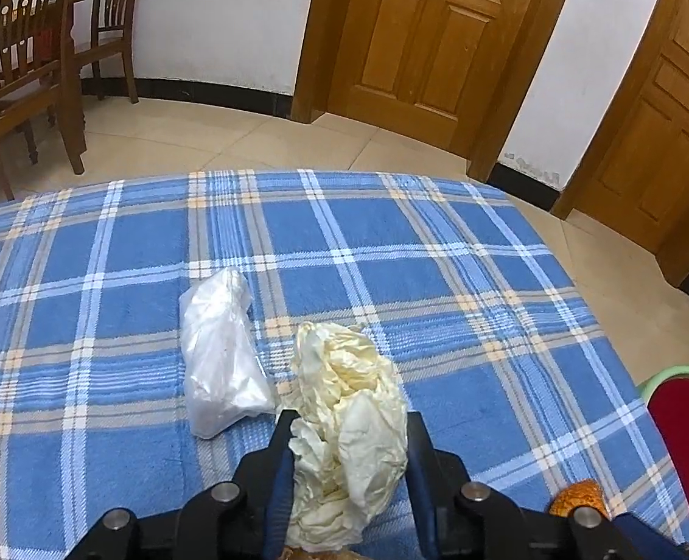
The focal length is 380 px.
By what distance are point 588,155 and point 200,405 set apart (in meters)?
1.81

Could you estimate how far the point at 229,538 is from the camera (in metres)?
0.06

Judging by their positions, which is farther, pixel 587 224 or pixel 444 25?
pixel 587 224

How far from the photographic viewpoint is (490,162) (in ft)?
5.15

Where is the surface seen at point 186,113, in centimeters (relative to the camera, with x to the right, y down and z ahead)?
(-80.6, -87.5, 167.4)

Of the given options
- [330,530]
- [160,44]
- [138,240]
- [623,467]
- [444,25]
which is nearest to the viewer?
[330,530]

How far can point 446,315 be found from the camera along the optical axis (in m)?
0.21

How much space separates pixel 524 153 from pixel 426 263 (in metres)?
1.57

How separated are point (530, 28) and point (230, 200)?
1571 mm

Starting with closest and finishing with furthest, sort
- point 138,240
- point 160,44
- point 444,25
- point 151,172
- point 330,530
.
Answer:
point 330,530, point 138,240, point 151,172, point 444,25, point 160,44

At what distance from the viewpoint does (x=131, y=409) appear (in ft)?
0.46

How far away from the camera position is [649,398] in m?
0.24

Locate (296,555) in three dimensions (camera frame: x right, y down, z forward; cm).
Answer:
(-1.7, 8.8, 9.6)

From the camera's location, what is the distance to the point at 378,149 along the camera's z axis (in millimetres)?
1649

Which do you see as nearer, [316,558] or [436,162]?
[316,558]

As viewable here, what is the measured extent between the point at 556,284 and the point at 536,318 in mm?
55

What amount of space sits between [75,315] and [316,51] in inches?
66.21

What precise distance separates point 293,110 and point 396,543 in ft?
6.07

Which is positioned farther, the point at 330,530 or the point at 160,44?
the point at 160,44

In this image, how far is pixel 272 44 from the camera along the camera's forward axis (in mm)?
1497

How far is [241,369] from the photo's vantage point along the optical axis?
0.458 ft

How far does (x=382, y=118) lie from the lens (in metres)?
1.81

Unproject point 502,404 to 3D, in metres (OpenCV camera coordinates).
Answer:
(0.082, 0.063, 0.175)
